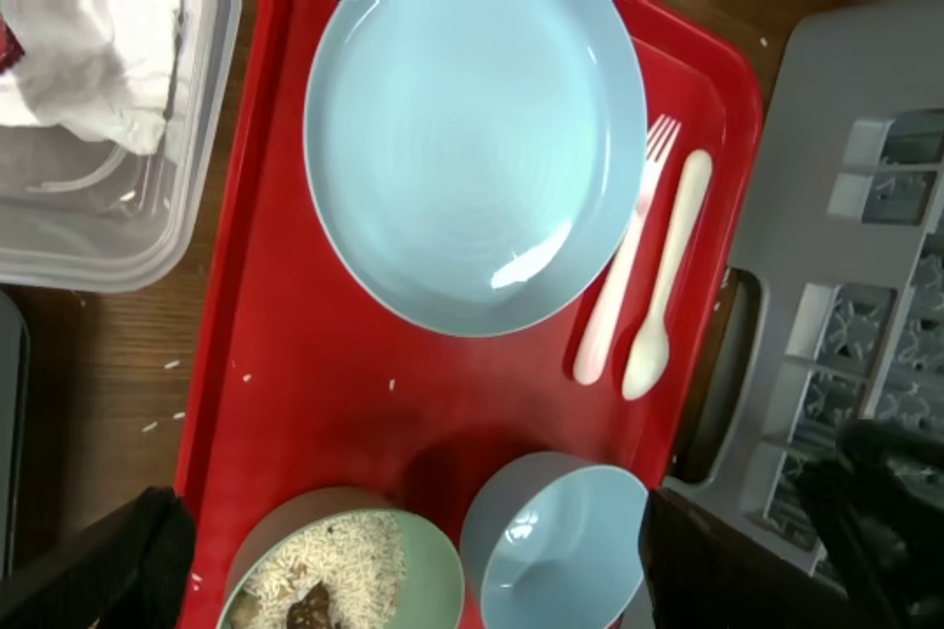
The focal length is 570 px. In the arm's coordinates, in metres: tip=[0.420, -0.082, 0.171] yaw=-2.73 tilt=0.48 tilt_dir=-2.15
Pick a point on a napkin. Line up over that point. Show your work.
Napkin: pixel (102, 70)
Where the gripper would land: (255, 318)
Offset right in the image ≈ -0.051 m
Offset up in the image ≈ 0.094 m
Image right, in the arm's axes = (cos(yaw), sin(yaw)) = (cos(-2.73), sin(-2.73)) = (-0.916, -0.400)
Image up, in the arm's axes = (-sin(yaw), cos(yaw)) = (0.400, -0.916)
Move = offset right · image right + offset up · image up = -0.051 · (-0.916, -0.400) + 0.094 · (0.400, -0.916) = (0.084, -0.066) m
New position = tip + move = (0.420, -0.082) + (0.084, -0.066) = (0.504, -0.148) m
Distance to move = √(0.084² + (-0.066)²) = 0.107 m
Lined up before moving (within 0.02 m)? 0.107 ≥ 0.02, so no
